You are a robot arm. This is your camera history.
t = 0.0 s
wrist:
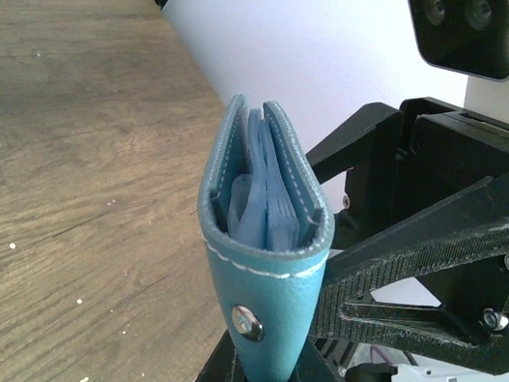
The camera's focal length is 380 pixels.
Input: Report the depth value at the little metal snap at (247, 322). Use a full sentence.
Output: The distance between the lens and the little metal snap at (247, 322) is 2.4 inches.
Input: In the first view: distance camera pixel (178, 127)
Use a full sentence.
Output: The picture puts pixel (178, 127) at a depth of 24.8 inches.
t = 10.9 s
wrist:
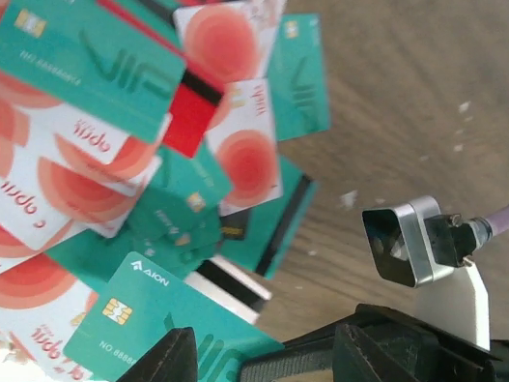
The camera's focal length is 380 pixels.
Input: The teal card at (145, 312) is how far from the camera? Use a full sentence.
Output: The estimated depth of the teal card at (145, 312) from the camera is 6.4 inches.
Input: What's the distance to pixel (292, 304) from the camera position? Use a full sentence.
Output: The estimated depth of pixel (292, 304) from the camera is 12.1 inches.
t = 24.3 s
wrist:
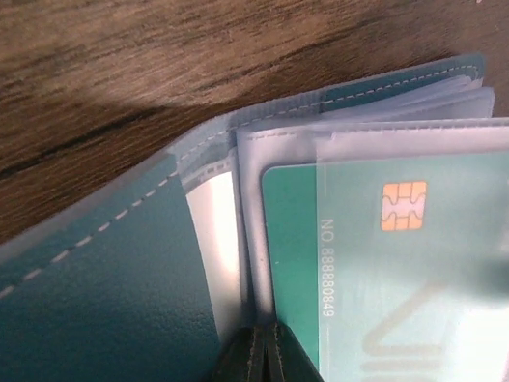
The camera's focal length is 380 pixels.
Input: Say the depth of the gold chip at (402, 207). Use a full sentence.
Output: The range from the camera to the gold chip at (402, 207) is 3.1 inches.
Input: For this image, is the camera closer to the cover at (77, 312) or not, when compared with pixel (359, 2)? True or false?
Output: true
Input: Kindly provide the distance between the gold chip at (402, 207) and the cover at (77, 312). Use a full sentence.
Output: The gold chip at (402, 207) and the cover at (77, 312) are 2.5 inches apart.
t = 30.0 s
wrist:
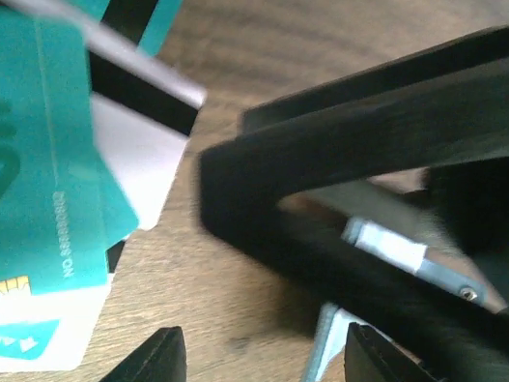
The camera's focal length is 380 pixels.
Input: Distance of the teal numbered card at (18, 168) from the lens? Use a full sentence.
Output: In camera coordinates, the teal numbered card at (18, 168) has a depth of 4.1 inches.
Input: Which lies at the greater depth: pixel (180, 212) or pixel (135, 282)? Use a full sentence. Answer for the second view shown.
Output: Given pixel (180, 212) and pixel (135, 282), the farther one from the lens is pixel (180, 212).
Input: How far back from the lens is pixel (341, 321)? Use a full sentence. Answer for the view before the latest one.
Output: The distance from the camera to pixel (341, 321) is 3.6 inches.
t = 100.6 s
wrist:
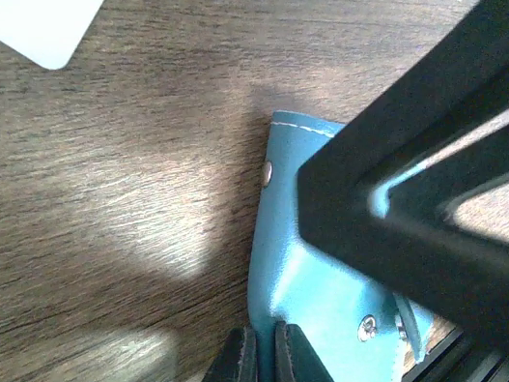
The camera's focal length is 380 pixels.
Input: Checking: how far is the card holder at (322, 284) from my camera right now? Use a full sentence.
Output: The card holder at (322, 284) lies at roughly 3.8 inches from the camera.
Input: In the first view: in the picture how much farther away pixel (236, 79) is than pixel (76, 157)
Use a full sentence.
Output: The front-to-back separation from pixel (76, 157) back to pixel (236, 79) is 12.3 inches.
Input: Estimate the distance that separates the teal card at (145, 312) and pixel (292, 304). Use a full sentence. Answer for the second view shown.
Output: Taking depth into account, the teal card at (145, 312) and pixel (292, 304) are 6.7 inches apart.
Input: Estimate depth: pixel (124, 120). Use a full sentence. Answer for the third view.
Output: Measured from the camera, pixel (124, 120) is 2.5 inches away.
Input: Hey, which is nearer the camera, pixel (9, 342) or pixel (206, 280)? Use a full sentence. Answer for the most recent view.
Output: Of pixel (9, 342) and pixel (206, 280), the lower depth value goes to pixel (9, 342).
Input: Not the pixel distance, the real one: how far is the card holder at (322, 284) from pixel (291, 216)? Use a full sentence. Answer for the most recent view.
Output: The vector from the card holder at (322, 284) to pixel (291, 216) has a length of 0.9 inches.
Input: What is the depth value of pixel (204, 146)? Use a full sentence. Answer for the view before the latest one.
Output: The estimated depth of pixel (204, 146) from the camera is 5.7 inches.
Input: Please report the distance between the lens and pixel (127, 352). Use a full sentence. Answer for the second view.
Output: The distance from the camera to pixel (127, 352) is 6.3 inches.
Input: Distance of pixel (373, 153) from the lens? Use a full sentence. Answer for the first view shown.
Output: The depth at pixel (373, 153) is 6.2 inches.
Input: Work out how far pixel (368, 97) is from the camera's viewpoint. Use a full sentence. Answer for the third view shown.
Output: The depth of pixel (368, 97) is 3.5 inches.
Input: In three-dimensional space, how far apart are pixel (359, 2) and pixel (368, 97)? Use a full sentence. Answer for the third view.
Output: The 3D distance between pixel (359, 2) and pixel (368, 97) comes to 0.8 inches.
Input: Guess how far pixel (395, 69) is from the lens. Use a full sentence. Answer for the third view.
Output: By my estimate, pixel (395, 69) is 3.7 inches from the camera.
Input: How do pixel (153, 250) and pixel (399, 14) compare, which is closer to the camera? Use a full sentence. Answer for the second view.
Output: Between pixel (399, 14) and pixel (153, 250), the nearer to the camera turns out to be pixel (153, 250).
